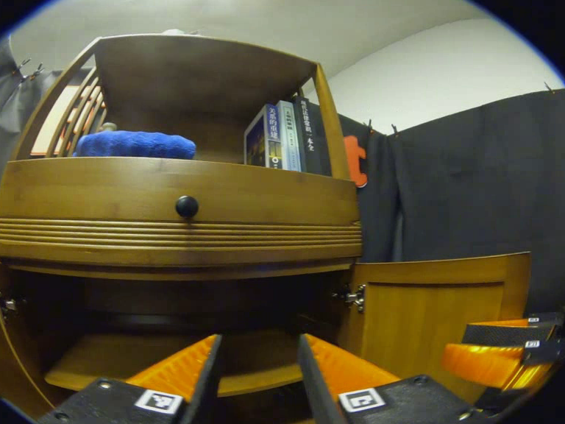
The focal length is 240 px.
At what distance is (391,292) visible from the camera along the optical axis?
0.280m

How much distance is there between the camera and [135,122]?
0.587 metres

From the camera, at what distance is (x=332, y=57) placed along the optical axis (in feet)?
5.295

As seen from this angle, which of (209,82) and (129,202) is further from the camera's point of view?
(209,82)

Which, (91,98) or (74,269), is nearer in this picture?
(74,269)

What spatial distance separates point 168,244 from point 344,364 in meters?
0.221

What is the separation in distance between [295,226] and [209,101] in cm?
57.6

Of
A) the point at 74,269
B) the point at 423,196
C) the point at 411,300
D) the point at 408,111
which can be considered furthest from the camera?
the point at 408,111

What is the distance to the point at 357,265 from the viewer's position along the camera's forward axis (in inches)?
13.56

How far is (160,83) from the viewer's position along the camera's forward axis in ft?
1.673

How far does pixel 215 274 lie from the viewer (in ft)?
0.862

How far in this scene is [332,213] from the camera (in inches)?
13.79

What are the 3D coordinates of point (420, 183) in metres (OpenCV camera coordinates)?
(0.657, -0.161, 0.976)

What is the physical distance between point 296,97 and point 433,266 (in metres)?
0.511

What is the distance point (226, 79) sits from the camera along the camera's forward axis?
1.797ft

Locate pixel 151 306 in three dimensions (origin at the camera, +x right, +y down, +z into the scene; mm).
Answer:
(-320, 262, 468)

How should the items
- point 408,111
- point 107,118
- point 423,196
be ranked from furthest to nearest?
point 408,111 > point 423,196 > point 107,118

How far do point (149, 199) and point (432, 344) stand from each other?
39.5cm

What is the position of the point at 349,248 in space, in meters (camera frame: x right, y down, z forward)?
(0.104, 0.062, 0.348)

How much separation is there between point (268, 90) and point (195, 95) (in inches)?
8.56

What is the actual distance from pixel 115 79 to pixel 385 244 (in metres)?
1.300

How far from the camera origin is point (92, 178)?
20.8 centimetres

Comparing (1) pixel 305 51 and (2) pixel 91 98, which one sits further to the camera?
(1) pixel 305 51
